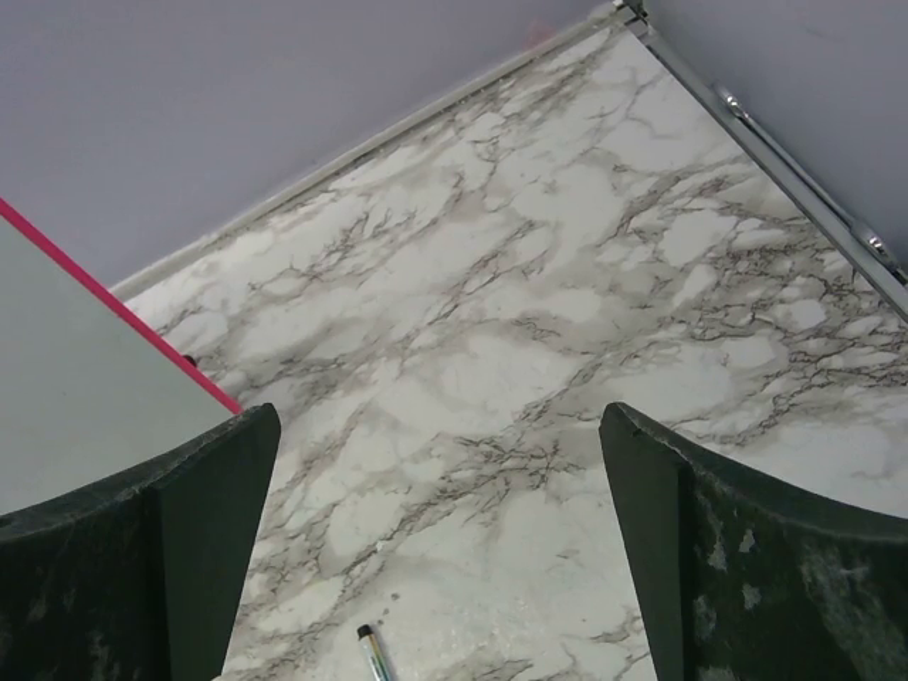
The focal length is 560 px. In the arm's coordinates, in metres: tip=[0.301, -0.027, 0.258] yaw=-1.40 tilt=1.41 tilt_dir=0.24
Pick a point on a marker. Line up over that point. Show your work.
Marker: pixel (366, 637)
Going straight down, the gripper lands at: (598, 560)
Offset right in the image: about -0.161 m
Offset up in the image: about -0.040 m
Image right, in the arm's axes = (cos(yaw), sin(yaw)) = (cos(-1.40), sin(-1.40)) = (0.170, -0.985)
Image up, in the arm's axes = (-sin(yaw), cos(yaw)) = (0.985, 0.170)
Move = offset right * image right + offset up * image up = -0.161 * (0.170, -0.985) + (-0.040) * (0.985, 0.170) = (-0.067, 0.152) m
New position = tip + move = (0.301, -0.027) + (-0.067, 0.152) = (0.234, 0.125) m
Length of the move = sqrt((-0.067)^2 + 0.152^2) = 0.166 m
Lined up before moving (within 0.02 m)? 0.166 >= 0.02, so no
